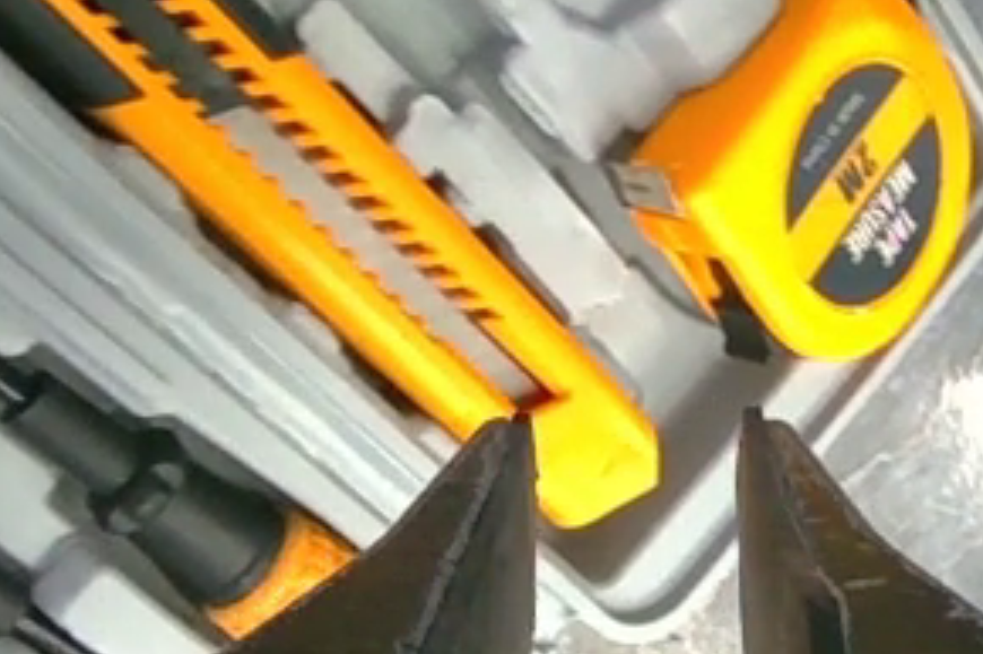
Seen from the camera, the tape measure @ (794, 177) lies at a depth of 234 mm.
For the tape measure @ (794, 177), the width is 59 mm.
